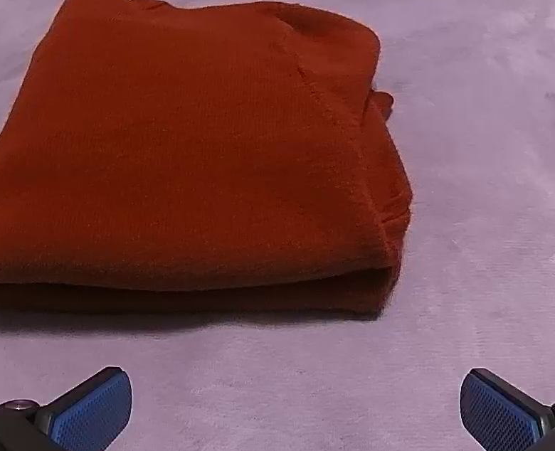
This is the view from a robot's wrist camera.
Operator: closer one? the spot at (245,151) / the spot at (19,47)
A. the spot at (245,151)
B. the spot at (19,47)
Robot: A
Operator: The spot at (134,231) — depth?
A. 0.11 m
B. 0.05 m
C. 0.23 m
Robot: C
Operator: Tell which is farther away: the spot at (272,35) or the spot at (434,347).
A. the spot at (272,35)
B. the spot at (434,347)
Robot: A
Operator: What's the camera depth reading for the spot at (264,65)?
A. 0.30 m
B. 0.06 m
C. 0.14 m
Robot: A
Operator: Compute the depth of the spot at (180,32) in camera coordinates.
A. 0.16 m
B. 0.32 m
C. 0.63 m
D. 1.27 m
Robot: B
